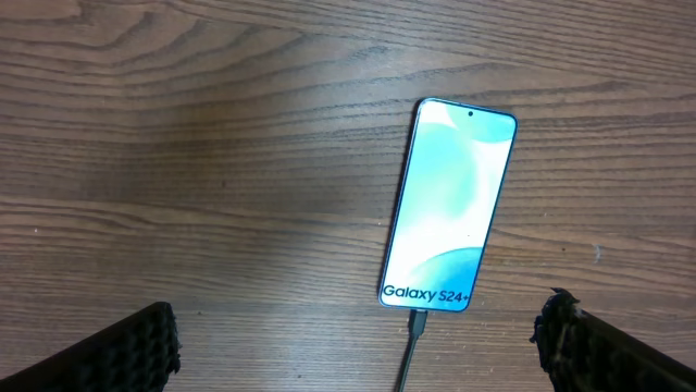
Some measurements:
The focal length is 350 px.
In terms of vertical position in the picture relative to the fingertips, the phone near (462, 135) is further up.
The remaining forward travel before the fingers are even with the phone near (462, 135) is 17.0 cm.
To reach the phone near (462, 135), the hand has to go right.
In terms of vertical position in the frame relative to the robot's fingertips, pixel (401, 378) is further down.
